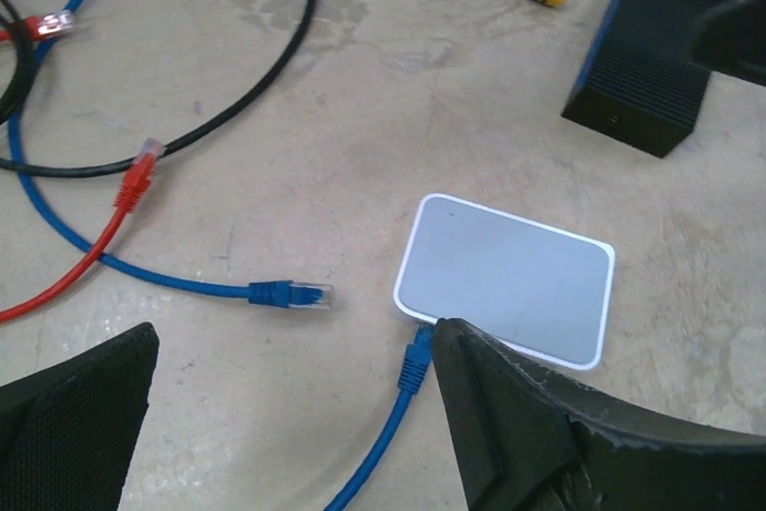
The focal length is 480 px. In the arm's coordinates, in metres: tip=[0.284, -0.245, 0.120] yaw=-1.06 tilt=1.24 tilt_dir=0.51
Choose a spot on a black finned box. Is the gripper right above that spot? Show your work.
Black finned box: at (640, 89)
Going straight down, the gripper lands at: (314, 376)
Offset right in the image ~ 0.188 m
Offset up in the image ~ 0.156 m
Image right, in the arm's axes = (cos(yaw), sin(yaw)) = (cos(-1.06), sin(-1.06)) = (0.489, -0.872)
Image up, in the arm's axes = (-sin(yaw), cos(yaw)) = (0.872, 0.489)
Move = offset right * image right + offset up * image up = 0.188 * (0.489, -0.872) + 0.156 * (0.872, 0.489) = (0.228, -0.088) m
Target = tip + move = (0.284, -0.245) + (0.228, -0.088) = (0.512, -0.333) m
Distance to move = sqrt(0.228**2 + (-0.088)**2) = 0.244 m
Lined up (within 0.02 m)? 0.244 >= 0.02, so no
